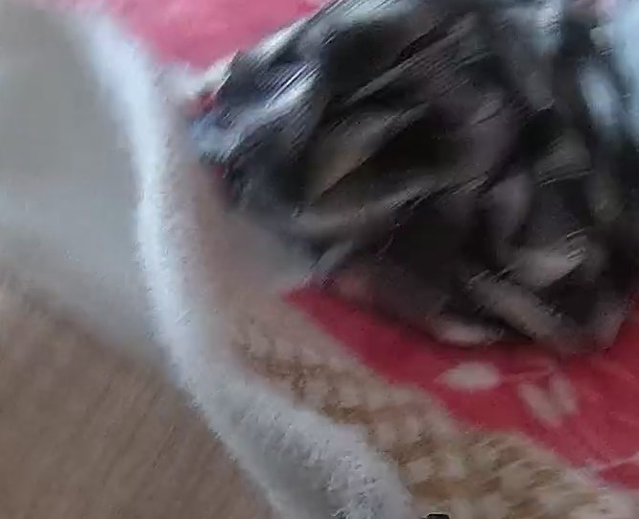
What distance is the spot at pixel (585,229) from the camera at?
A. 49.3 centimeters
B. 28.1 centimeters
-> B
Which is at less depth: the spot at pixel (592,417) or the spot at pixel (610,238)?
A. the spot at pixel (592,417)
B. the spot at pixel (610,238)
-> A
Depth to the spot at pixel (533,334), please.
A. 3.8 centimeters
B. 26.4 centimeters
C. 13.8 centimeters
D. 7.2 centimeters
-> B
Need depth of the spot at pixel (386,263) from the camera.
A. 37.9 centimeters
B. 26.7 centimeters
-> B
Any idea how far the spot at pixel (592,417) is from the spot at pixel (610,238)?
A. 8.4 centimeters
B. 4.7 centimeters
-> A
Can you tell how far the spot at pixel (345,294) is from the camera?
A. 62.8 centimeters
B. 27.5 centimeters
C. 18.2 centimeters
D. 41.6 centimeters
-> B
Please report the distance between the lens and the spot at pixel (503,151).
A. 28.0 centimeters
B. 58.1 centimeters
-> A
